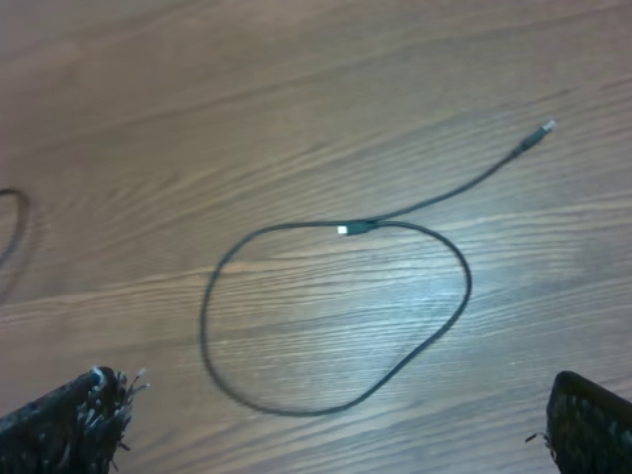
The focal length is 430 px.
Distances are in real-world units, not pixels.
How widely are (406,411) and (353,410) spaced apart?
0.165 ft

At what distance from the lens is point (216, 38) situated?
1.853ft

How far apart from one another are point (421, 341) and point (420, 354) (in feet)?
0.041

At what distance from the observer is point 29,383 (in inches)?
20.09

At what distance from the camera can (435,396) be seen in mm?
392

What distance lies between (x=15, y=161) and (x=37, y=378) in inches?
11.63

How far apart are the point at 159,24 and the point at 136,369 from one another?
45.4 centimetres

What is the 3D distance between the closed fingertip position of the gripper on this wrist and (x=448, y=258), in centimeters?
34.8

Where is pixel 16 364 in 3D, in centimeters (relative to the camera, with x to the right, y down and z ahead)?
(-35.1, 14.9, 52.2)

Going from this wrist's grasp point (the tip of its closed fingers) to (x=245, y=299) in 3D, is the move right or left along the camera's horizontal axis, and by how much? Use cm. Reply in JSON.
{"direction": "left", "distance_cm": 8.0}

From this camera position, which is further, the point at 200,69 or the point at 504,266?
the point at 200,69

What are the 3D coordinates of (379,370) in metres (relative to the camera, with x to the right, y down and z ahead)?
(0.062, 0.129, 0.411)

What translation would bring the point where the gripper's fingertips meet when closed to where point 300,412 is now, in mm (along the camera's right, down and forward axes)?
(-20, 138, 326)

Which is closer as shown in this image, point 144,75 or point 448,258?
point 448,258

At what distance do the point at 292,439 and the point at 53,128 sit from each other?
513 mm

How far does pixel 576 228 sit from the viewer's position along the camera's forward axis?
0.393 m

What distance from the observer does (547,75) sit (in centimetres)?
43.7

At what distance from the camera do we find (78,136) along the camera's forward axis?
1.917ft

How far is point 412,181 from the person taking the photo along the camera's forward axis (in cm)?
44.8

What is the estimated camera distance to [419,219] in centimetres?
43.6

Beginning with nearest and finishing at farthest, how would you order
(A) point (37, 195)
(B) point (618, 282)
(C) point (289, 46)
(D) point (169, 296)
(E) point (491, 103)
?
(B) point (618, 282) → (E) point (491, 103) → (D) point (169, 296) → (C) point (289, 46) → (A) point (37, 195)

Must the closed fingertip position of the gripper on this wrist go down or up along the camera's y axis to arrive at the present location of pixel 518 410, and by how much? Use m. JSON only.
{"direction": "down", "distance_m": 0.121}

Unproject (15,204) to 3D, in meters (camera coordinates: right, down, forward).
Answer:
(-0.395, -0.043, 0.583)

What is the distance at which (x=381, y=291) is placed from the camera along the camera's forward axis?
0.428 m

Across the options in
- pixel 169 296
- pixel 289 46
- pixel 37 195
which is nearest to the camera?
pixel 169 296

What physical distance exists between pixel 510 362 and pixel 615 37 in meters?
0.357

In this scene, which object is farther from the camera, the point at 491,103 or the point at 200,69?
the point at 200,69
